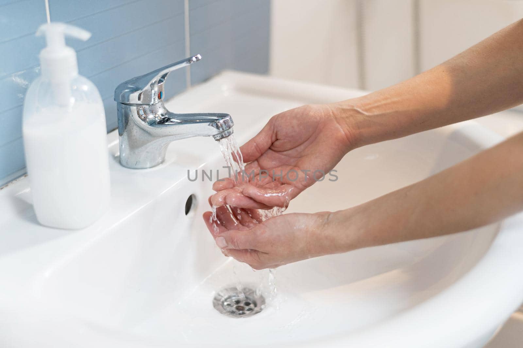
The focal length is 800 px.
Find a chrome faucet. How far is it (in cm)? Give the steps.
Location: (158, 120)
Opposite edges: (119, 122), (227, 114)
Size in the image = sqrt((227 - 119)^2 + (122 - 114)^2) = 108 px
True size: about 11.4 cm
Distance from the camera = focal length * true size / size in the image = 800 * 11.4 / 108 = 84.4 cm
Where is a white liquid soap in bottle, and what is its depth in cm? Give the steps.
Location: (65, 137)
Opposite edges: (57, 22), (73, 228)
Size in the image = sqrt((73 - 57)^2 + (228 - 22)^2) = 207 px
True size: about 18.7 cm
Distance from the camera = focal length * true size / size in the image = 800 * 18.7 / 207 = 72.3 cm
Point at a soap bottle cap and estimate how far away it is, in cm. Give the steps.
Location: (59, 51)
Opposite edges: (56, 80), (62, 23)
Size in the image = sqrt((62 - 56)^2 + (80 - 23)^2) = 57 px
True size: about 5.0 cm
Distance from the camera = focal length * true size / size in the image = 800 * 5.0 / 57 = 70.2 cm
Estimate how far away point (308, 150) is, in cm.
95.1
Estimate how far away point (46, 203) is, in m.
0.750
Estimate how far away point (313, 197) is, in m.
1.029
